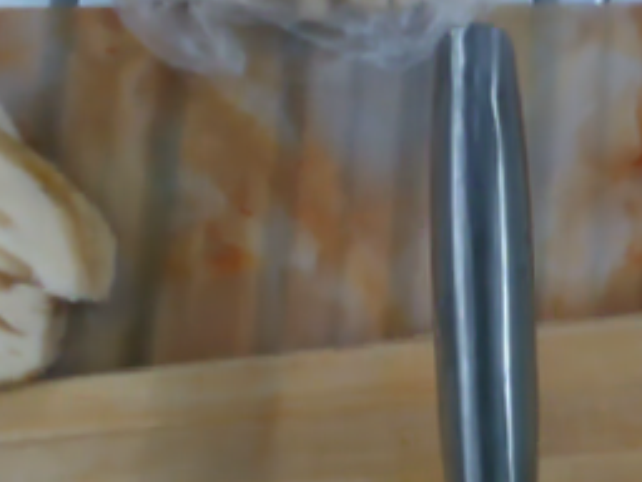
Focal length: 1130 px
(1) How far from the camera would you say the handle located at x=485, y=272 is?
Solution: 15.7 cm
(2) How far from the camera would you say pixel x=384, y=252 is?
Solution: 35.9 cm
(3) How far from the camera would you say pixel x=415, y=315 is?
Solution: 35.2 cm
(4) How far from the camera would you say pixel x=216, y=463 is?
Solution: 33.9 cm
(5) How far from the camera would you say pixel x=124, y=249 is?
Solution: 37.8 cm
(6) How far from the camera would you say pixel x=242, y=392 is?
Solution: 34.1 cm
